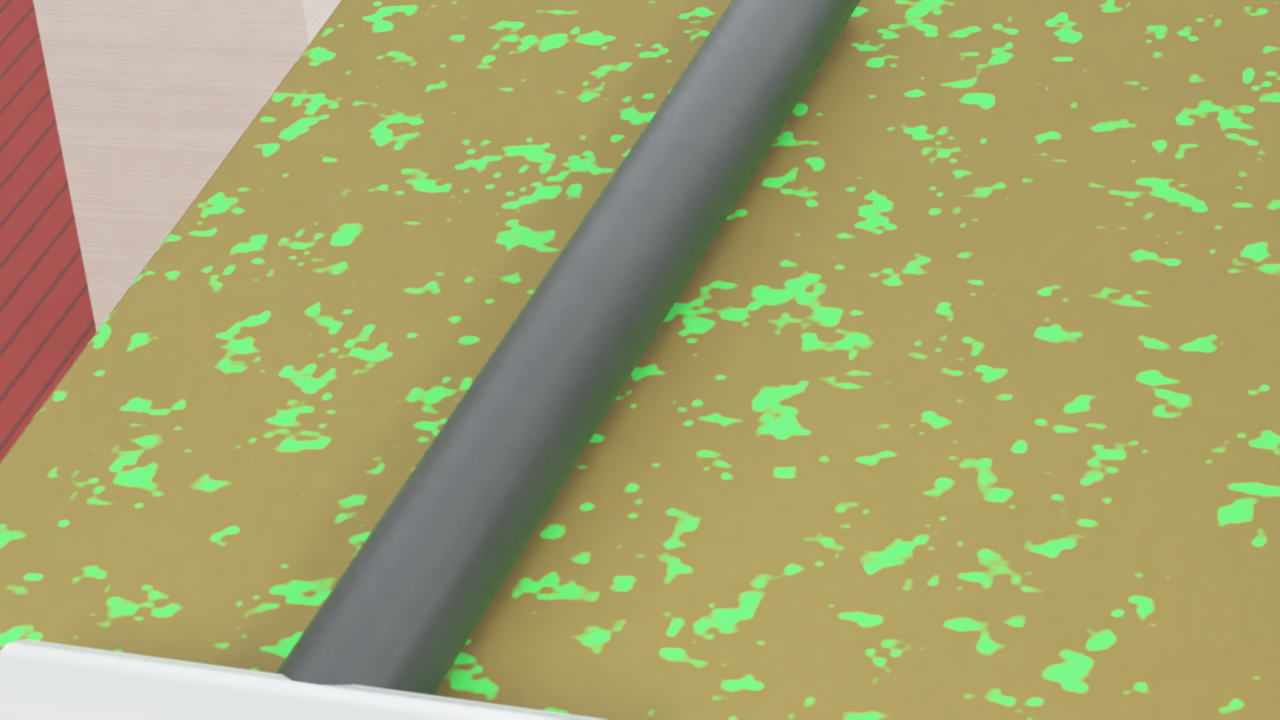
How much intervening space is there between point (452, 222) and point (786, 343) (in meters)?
0.09

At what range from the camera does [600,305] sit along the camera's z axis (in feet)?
2.29

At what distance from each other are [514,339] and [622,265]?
0.03m

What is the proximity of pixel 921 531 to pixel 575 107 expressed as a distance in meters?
0.19

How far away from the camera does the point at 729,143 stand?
756 mm

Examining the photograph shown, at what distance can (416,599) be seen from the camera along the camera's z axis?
24.38 inches

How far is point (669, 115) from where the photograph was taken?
2.489ft

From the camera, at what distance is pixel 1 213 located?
8.722ft

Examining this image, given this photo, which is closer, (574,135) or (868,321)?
(868,321)

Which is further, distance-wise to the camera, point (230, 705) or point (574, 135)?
point (574, 135)

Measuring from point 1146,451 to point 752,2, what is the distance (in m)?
0.17

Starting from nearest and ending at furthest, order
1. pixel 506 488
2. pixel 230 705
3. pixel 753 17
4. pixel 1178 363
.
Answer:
pixel 230 705 < pixel 506 488 < pixel 1178 363 < pixel 753 17

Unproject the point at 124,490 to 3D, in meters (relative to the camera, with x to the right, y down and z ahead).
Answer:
(-0.100, 0.025, 0.699)

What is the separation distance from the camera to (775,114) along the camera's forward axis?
0.78m

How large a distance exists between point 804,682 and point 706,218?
0.14m

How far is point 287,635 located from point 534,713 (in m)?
0.08

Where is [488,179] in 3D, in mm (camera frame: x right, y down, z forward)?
(-33, -40, 794)

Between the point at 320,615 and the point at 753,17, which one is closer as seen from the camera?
the point at 320,615

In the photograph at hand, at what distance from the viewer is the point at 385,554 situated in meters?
0.63

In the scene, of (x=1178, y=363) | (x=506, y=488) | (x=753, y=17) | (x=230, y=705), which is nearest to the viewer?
(x=230, y=705)

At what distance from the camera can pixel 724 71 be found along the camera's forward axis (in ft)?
2.54

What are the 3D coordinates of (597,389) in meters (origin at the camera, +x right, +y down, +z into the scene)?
(-0.008, 0.006, 0.685)

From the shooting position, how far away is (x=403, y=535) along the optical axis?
63.2 cm
